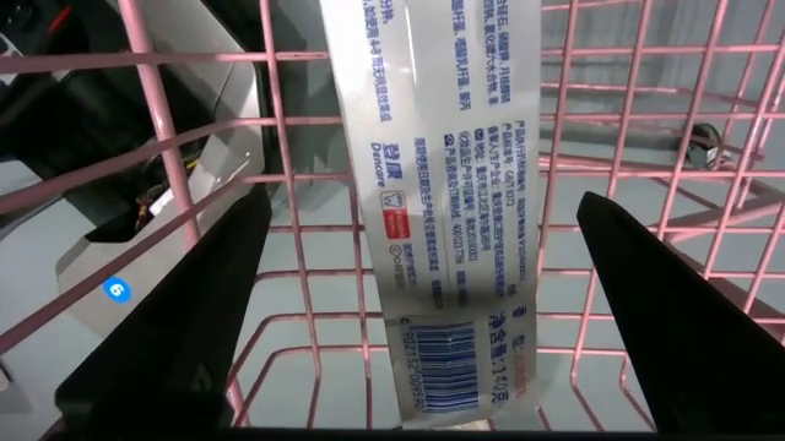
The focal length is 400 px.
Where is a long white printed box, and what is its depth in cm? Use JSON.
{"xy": [434, 59], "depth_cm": 7.8}
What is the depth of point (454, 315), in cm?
10.0
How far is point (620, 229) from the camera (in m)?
0.110
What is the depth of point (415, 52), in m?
0.077
